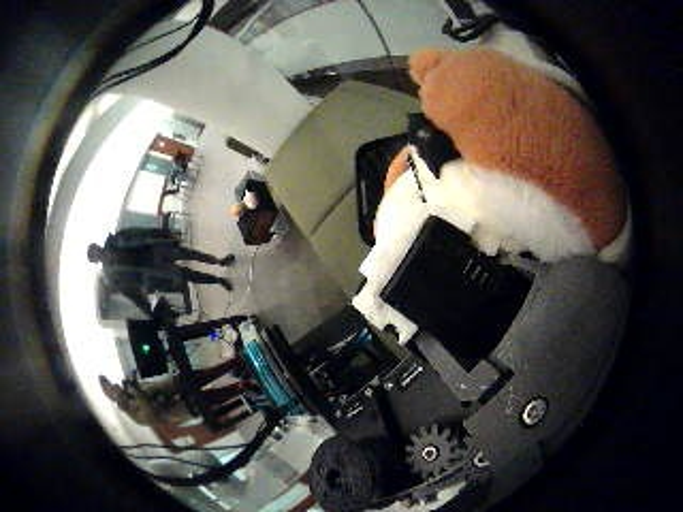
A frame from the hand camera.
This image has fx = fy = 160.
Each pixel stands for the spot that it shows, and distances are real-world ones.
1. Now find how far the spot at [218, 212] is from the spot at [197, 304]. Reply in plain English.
Straight-line distance, the spot at [197, 304] to the spot at [218, 212]: 186.1 cm.
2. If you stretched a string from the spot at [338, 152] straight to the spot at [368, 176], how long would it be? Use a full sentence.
The 3D distance between the spot at [338, 152] and the spot at [368, 176] comes to 24.9 cm.
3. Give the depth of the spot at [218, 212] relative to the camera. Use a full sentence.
The distance from the camera to the spot at [218, 212] is 216.5 cm.
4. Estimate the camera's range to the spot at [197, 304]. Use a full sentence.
The distance between the lens and the spot at [197, 304] is 238.6 cm.
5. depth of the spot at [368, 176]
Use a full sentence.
The depth of the spot at [368, 176] is 45.0 cm.
